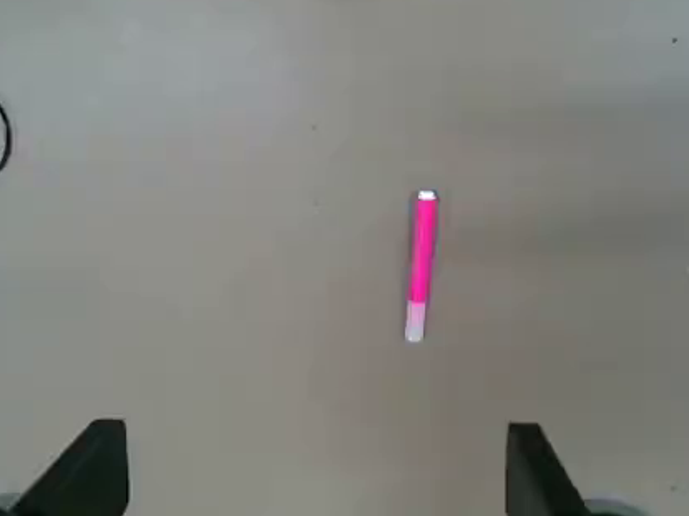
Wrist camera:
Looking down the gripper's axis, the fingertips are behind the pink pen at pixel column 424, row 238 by 394 millimeters.
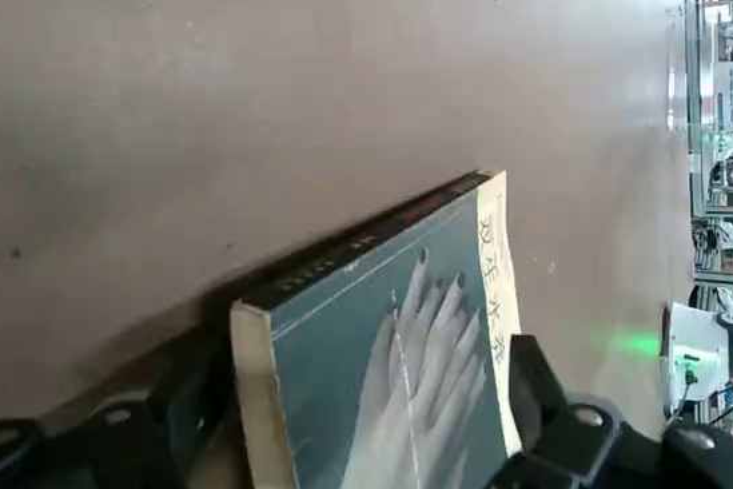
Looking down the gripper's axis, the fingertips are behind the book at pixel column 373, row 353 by 17 millimeters.
